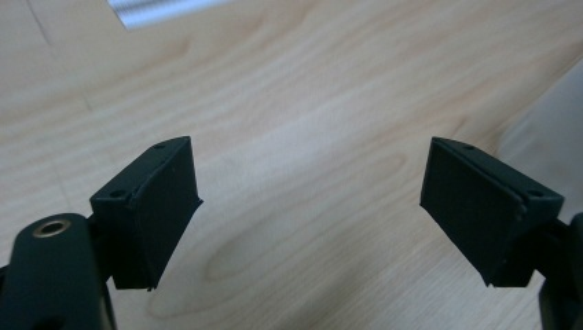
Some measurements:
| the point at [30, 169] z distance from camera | 136 millimetres |
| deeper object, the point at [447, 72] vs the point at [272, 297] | the point at [447, 72] |
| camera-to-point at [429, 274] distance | 129 millimetres |
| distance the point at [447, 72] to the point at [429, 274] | 128 millimetres |
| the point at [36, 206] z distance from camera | 128 millimetres |
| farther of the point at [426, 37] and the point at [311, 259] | the point at [426, 37] |
